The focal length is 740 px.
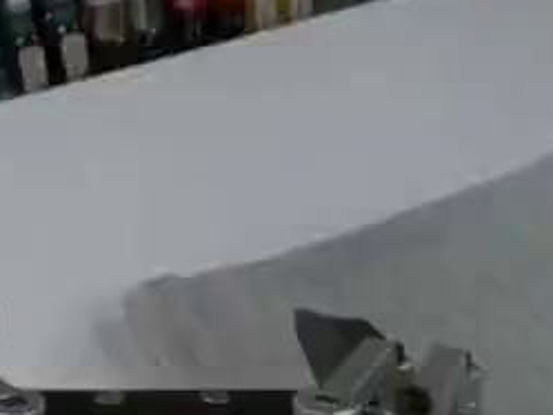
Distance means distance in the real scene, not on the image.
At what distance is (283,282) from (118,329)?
0.227 feet

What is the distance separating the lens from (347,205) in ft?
1.147

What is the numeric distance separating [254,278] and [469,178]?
4.61 inches

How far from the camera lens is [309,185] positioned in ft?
1.187

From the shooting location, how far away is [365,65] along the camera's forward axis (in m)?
0.453

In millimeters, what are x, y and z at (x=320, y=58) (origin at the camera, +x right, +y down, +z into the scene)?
(25, -91, 460)

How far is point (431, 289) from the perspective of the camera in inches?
12.17

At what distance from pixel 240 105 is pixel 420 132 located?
3.79 inches

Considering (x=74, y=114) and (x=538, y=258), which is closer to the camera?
(x=538, y=258)

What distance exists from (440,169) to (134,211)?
0.145 meters

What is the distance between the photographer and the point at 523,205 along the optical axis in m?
0.349

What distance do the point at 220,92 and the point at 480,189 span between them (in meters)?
0.154

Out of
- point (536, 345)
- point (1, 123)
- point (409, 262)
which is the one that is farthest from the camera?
point (1, 123)

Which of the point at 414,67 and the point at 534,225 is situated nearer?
the point at 534,225

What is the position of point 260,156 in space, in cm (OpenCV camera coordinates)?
(-0.9, -2.6, 38.0)

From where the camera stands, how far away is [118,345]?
282 millimetres

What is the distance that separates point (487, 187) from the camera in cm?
35.9

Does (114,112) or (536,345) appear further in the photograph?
(114,112)

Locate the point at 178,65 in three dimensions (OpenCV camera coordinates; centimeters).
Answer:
(-6.2, -9.0, 46.0)

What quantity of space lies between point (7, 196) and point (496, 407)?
0.762ft

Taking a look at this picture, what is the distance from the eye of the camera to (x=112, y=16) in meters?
1.180

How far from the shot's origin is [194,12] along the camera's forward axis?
1.257 metres

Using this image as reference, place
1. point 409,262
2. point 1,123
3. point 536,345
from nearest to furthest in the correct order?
point 536,345, point 409,262, point 1,123
